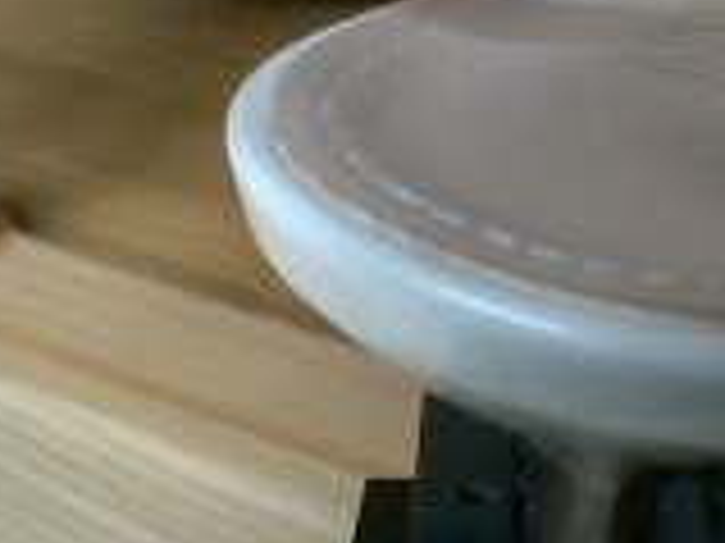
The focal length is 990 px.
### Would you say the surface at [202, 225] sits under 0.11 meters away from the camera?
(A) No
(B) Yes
A

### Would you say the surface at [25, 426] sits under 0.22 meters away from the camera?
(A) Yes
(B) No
A

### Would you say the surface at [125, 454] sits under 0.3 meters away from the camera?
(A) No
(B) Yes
B

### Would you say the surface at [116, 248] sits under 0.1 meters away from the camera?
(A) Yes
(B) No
B

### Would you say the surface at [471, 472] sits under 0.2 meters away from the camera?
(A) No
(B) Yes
B

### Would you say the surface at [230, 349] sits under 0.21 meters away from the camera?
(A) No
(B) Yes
B

